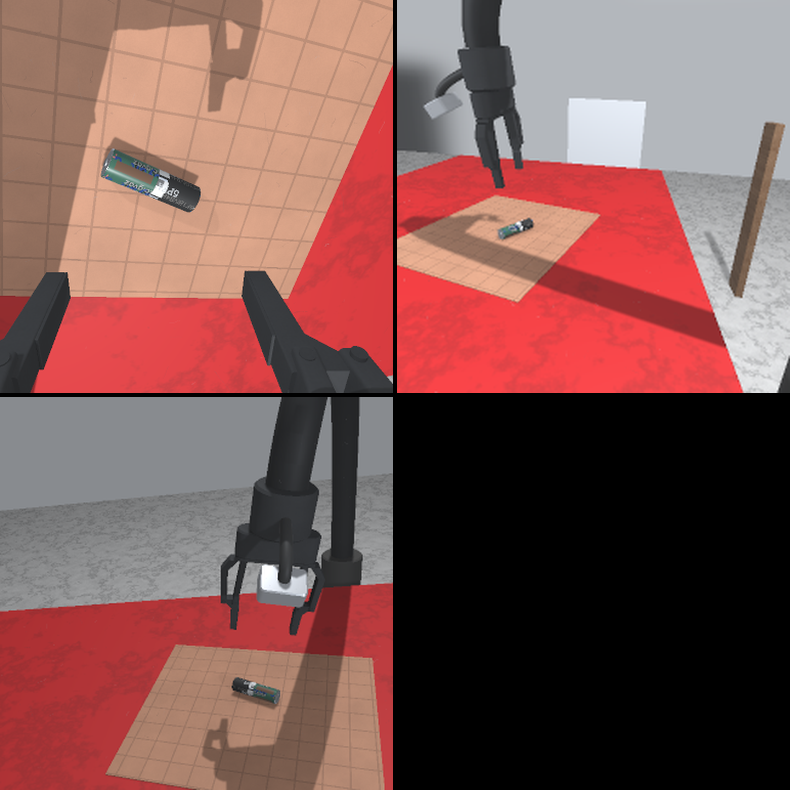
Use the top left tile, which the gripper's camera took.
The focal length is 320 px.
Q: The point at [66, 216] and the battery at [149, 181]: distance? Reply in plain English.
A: They're about 7.1 cm apart.
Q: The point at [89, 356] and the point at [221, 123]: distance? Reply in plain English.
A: They're about 24.8 cm apart.
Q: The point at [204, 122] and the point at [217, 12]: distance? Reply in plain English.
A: They're about 6.8 cm apart.
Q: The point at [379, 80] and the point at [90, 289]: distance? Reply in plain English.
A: They're about 28.2 cm apart.
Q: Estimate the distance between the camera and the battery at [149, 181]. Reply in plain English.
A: Roughly 21.7 cm.
